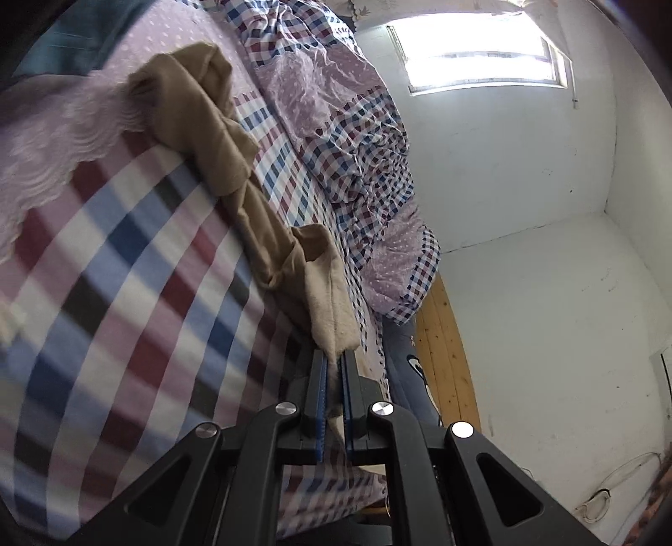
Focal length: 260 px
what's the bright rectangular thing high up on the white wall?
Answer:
It's a window with daylight coming through.
The tan garment at (209, 125) from the checked bed sheet at (125, 273), distance, in centimeters? Roughly is fine. Format: JSON
Answer:
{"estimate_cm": 11}
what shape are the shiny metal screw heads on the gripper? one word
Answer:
Round
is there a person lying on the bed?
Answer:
No, nobody's there.
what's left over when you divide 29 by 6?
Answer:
The remainder is 5.
